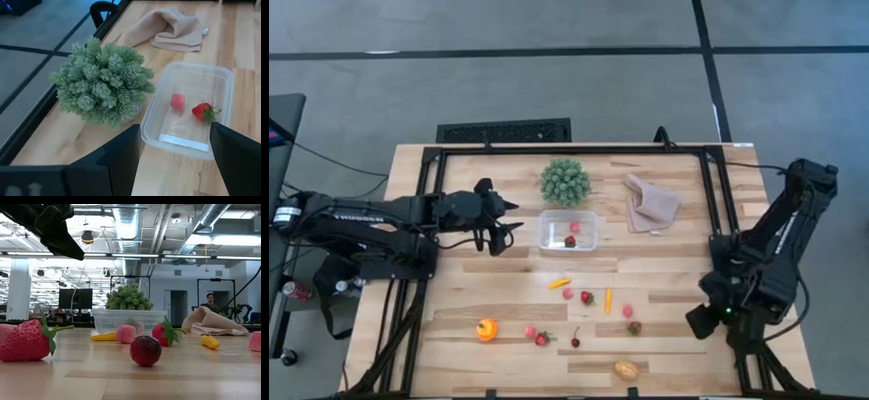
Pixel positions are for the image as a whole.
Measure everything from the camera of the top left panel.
Would a ruler show the green spiky plant seen at (103, 82) as wider than 20 cm?
no
